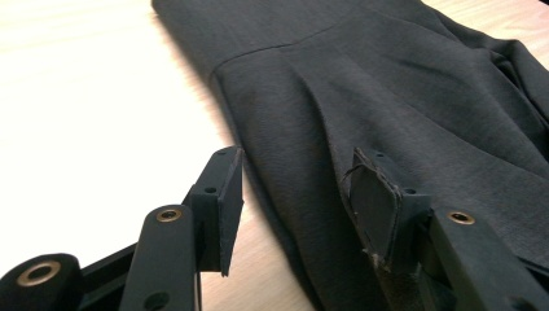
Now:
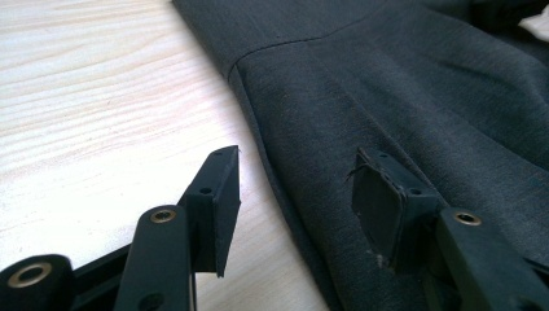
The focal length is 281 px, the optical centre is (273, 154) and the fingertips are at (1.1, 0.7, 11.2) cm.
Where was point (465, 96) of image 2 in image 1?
[422, 91]
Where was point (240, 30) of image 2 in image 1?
[217, 40]
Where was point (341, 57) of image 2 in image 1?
[310, 62]
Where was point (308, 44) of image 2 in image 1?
[280, 50]
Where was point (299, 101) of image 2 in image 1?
[269, 103]
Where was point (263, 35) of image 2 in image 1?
[238, 44]
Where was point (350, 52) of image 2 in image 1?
[318, 57]
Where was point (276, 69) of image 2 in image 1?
[249, 74]
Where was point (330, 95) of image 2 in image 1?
[298, 96]
